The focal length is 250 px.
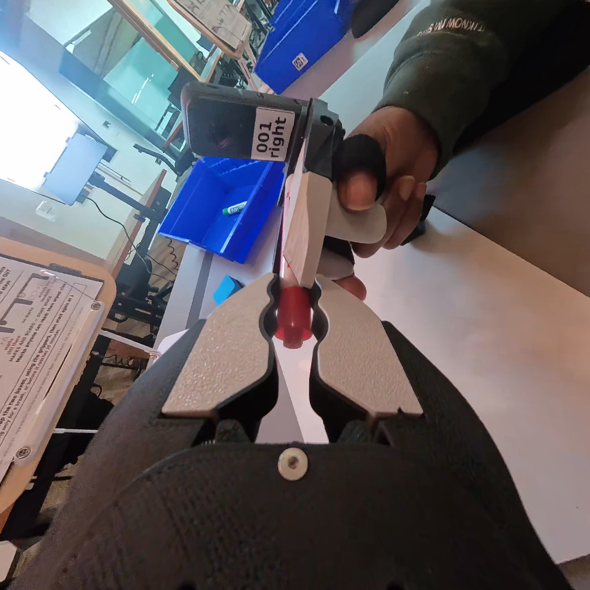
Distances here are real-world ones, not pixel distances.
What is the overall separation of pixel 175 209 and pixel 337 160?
1.903ft

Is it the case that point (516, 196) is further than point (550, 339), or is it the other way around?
point (516, 196)

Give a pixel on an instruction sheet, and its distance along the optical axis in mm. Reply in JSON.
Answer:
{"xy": [38, 351], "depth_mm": 337}

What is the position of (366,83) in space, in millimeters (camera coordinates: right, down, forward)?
(121, -359, 420)

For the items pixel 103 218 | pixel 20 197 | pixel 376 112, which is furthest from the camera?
pixel 103 218

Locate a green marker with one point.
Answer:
(234, 207)

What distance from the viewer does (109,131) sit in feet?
15.696

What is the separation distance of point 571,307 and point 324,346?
0.564 feet

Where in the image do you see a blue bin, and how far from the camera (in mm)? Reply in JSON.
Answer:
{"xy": [204, 204], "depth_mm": 638}

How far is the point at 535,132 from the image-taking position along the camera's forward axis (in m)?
0.205

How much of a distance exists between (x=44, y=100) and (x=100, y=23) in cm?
640.0

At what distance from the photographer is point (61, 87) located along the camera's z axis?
4.138m

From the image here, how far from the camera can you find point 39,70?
12.968 feet

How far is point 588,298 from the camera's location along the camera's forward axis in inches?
5.79

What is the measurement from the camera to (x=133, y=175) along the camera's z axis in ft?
16.334

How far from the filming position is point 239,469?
0.160 feet

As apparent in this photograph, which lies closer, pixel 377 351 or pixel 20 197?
pixel 377 351

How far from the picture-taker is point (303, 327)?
0.113 m

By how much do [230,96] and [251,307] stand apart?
6.33 inches

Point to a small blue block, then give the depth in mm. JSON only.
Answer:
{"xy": [226, 287], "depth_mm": 419}

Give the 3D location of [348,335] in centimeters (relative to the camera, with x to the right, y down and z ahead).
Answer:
(1.9, 1.4, 8.8)

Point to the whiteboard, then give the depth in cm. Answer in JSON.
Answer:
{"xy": [447, 351], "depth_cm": 18.4}
